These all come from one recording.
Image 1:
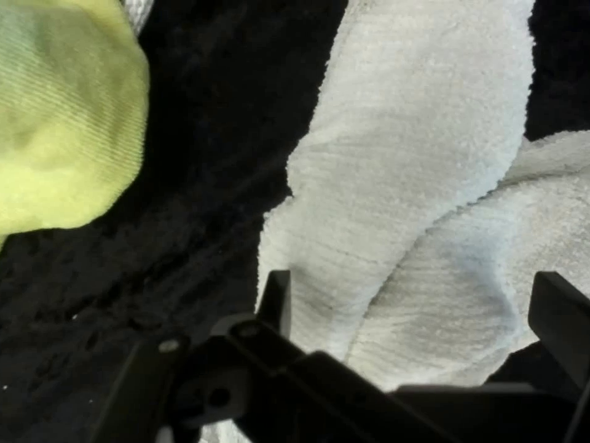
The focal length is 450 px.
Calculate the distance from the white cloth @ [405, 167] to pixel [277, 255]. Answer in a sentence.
The estimated distance from pixel [277, 255] to the white cloth @ [405, 167] is 5.7cm.
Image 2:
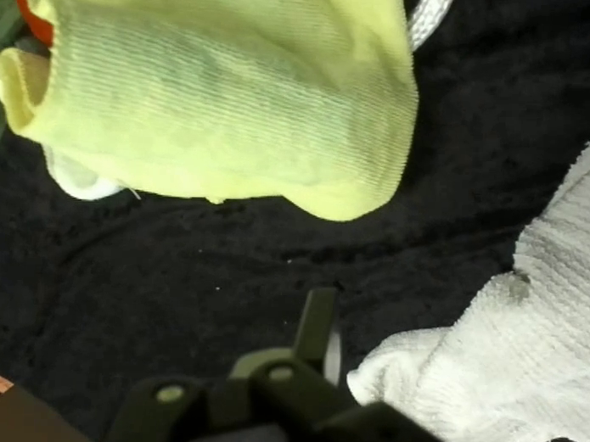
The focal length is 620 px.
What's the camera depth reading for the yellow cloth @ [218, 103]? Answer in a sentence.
Along the camera's viewing axis, the yellow cloth @ [218, 103] is 22.8cm out.
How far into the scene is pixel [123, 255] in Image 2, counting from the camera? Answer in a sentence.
From where the picture was taken, pixel [123, 255] in Image 2 is about 45.3cm away.
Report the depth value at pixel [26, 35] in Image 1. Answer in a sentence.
By my estimate, pixel [26, 35] in Image 1 is 16.2cm from the camera.
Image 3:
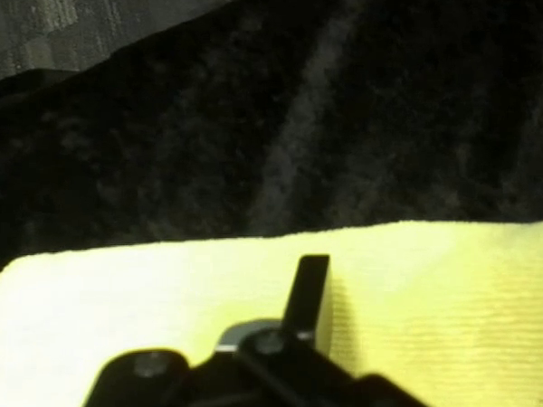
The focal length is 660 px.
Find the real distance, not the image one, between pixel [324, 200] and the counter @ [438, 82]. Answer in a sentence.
The distance from pixel [324, 200] to the counter @ [438, 82] is 5.2cm.
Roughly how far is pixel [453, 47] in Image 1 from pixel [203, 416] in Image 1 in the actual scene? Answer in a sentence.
The direct distance between pixel [453, 47] in Image 1 and pixel [203, 416] in Image 1 works out to 14.9cm.
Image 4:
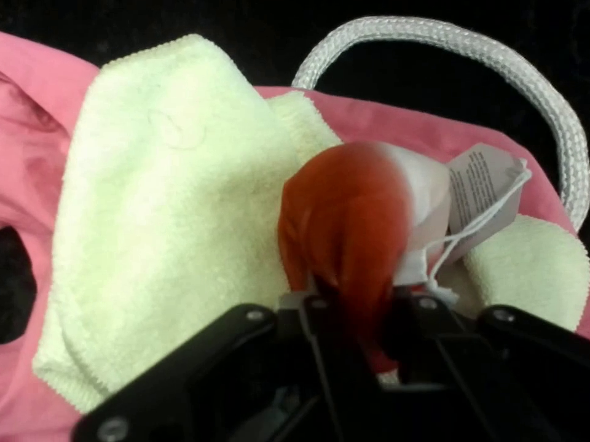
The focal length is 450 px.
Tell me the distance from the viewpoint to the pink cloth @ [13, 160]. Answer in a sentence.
The pink cloth @ [13, 160] sits 20.9cm from the camera.
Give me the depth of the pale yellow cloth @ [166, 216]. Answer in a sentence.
The distance between the lens and the pale yellow cloth @ [166, 216] is 16.9cm.
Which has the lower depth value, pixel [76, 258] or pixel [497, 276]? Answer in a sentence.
Between pixel [497, 276] and pixel [76, 258], the nearer to the camera turns out to be pixel [76, 258].
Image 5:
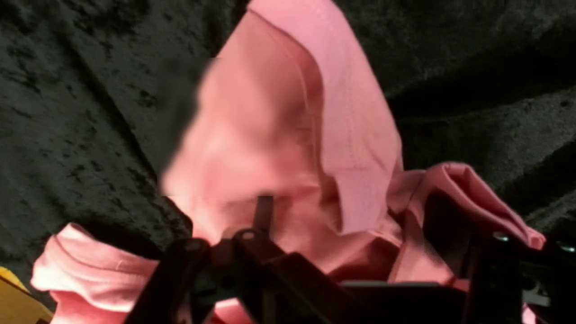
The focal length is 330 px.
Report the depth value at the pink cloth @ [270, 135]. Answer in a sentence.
The pink cloth @ [270, 135] lies at roughly 14.6cm from the camera.
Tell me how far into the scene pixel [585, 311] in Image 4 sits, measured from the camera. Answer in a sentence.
The range from the camera to pixel [585, 311] in Image 4 is 22.1cm.
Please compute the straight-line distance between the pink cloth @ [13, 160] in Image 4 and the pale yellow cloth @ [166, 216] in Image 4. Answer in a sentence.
The distance of the pink cloth @ [13, 160] in Image 4 from the pale yellow cloth @ [166, 216] in Image 4 is about 9.9cm.
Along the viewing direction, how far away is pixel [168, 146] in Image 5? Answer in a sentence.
The camera depth at pixel [168, 146] in Image 5 is 17.4cm.
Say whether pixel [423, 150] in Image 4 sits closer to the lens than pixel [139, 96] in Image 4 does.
No
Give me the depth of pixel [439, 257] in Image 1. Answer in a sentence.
The picture puts pixel [439, 257] in Image 1 at a depth of 15.7cm.
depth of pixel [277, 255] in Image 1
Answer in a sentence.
From where the picture was taken, pixel [277, 255] in Image 1 is about 16.9cm away.
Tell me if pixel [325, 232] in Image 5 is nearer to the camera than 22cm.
Yes
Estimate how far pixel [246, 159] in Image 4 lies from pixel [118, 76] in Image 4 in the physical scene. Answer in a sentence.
The segment joining pixel [118, 76] in Image 4 and pixel [246, 159] in Image 4 has a length of 6.2cm.
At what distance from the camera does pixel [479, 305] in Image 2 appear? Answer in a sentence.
The range from the camera to pixel [479, 305] in Image 2 is 28.1cm.
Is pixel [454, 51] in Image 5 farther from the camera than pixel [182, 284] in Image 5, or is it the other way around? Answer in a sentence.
Between pixel [454, 51] in Image 5 and pixel [182, 284] in Image 5, the object deeper in the scene is pixel [454, 51] in Image 5.
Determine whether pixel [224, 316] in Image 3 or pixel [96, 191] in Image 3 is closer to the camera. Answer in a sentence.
In the depth comparison of pixel [224, 316] in Image 3 and pixel [96, 191] in Image 3, the closer one is pixel [224, 316] in Image 3.
